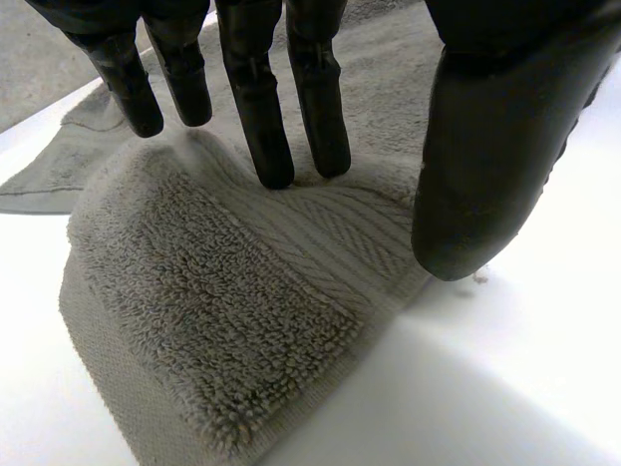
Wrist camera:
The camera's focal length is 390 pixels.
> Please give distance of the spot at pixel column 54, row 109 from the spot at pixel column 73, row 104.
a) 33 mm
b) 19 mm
a
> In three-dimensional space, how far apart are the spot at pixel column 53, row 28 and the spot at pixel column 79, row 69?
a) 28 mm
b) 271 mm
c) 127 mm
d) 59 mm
d
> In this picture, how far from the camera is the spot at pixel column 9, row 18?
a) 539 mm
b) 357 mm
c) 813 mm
a
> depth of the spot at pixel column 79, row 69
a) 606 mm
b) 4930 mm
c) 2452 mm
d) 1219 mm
a
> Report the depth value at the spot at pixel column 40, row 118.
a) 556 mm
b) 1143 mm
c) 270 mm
a
